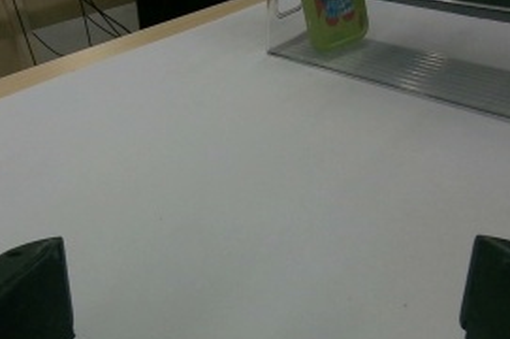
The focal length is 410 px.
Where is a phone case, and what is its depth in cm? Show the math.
Position in the image: (334, 17)
Opposite edges: (305, 23), (367, 23)
Apparent size = 367 − 305 = 62 px
Physical size ≈ 5.9 cm
Depth = focal length × physical size ÷ apparent size = 410 × 5.9 ÷ 62 = 39.0 cm
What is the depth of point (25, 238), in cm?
22.4
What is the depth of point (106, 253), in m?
0.22
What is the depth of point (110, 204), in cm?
24.5
